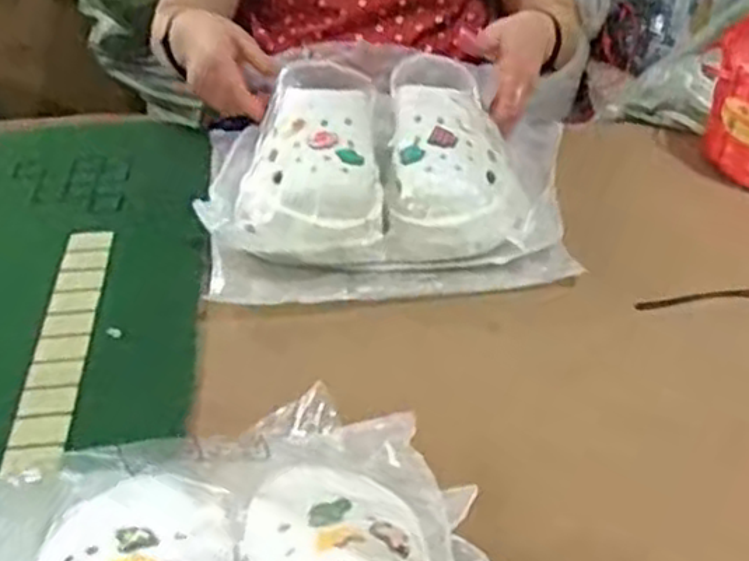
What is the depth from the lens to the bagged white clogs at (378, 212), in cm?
90.1
